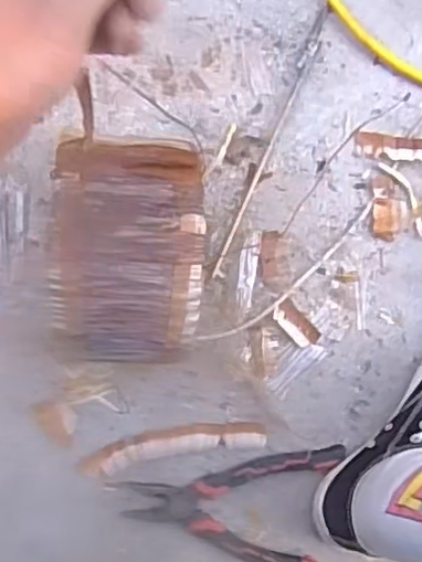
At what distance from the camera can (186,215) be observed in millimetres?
455

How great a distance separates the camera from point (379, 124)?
0.634 meters

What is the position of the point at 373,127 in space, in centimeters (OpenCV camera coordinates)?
(14.4, -13.4, 63.4)

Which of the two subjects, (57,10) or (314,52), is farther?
(314,52)

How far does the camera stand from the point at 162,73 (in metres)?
0.616

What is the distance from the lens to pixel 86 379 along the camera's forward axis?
52.1 centimetres

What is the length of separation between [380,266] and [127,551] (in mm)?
337

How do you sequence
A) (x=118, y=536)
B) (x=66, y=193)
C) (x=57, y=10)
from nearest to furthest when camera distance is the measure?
(x=57, y=10) < (x=66, y=193) < (x=118, y=536)

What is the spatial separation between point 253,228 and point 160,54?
6.50 inches

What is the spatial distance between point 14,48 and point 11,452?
16.28 inches

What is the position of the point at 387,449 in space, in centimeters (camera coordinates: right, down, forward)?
(14.4, 13.8, 56.1)

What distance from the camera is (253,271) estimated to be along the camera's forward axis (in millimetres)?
616

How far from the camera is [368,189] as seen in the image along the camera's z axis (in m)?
0.629

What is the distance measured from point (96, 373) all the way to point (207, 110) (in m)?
0.250

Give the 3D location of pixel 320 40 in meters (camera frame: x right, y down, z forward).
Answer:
(0.095, -0.206, 0.627)

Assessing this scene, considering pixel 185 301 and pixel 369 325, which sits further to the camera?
pixel 369 325

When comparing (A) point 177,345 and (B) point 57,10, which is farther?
(A) point 177,345

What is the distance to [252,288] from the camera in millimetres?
616

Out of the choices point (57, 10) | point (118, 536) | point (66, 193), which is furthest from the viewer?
point (118, 536)

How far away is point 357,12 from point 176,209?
0.294 metres

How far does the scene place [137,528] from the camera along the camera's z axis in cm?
59.8

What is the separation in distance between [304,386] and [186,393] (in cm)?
10.5

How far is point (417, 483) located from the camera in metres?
0.510
